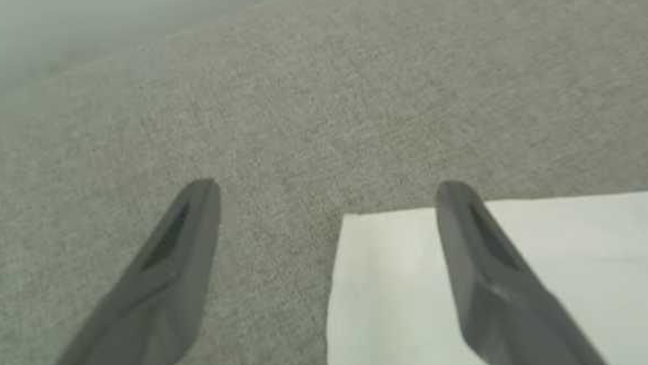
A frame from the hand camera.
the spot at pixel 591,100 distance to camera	0.194 m
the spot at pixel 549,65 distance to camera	0.204 m
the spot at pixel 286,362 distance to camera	0.137 m
